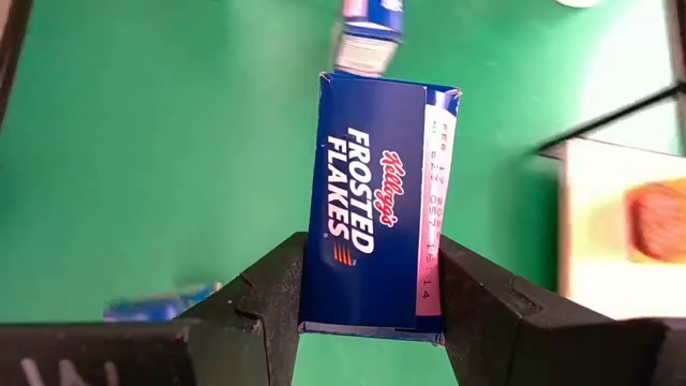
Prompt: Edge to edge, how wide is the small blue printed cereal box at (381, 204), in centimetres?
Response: 3.4 cm

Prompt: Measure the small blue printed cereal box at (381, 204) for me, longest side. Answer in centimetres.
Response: 6.5 cm

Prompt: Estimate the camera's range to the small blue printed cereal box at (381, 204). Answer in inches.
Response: 3.4 in

